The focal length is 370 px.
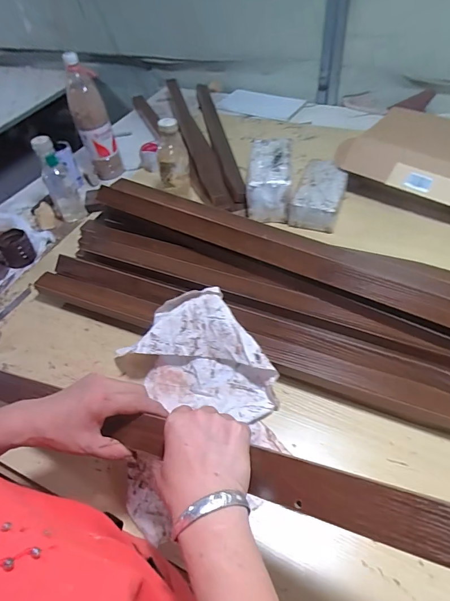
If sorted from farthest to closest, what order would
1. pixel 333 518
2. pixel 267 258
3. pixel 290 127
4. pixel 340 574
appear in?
pixel 290 127, pixel 267 258, pixel 340 574, pixel 333 518

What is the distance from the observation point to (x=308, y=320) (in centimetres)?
62.8

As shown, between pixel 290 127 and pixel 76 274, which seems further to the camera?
pixel 290 127

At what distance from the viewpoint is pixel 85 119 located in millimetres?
956

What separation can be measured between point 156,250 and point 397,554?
61.3 cm

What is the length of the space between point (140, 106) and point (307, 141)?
624mm

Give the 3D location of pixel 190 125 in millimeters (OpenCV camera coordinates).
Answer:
(-109, -557, 1179)

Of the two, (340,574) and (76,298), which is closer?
(340,574)

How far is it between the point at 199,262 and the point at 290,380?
0.941ft

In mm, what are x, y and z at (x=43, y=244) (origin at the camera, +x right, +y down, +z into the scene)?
(-431, -134, 878)

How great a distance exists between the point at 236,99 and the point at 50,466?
133.9cm

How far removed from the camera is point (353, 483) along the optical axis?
28.9 cm

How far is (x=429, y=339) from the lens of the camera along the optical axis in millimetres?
556

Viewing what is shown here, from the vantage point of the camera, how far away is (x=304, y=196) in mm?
821

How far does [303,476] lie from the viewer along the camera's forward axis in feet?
1.007

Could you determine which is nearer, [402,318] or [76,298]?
[402,318]

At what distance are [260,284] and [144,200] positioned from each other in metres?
0.310

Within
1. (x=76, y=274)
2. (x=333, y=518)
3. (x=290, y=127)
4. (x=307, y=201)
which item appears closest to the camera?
(x=333, y=518)

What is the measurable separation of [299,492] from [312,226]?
24.64 inches

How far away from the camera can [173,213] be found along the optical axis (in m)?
0.726

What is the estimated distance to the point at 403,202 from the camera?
33.44 inches

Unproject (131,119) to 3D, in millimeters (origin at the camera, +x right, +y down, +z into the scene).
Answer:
(-335, -647, 1322)

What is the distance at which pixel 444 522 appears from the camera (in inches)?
10.06
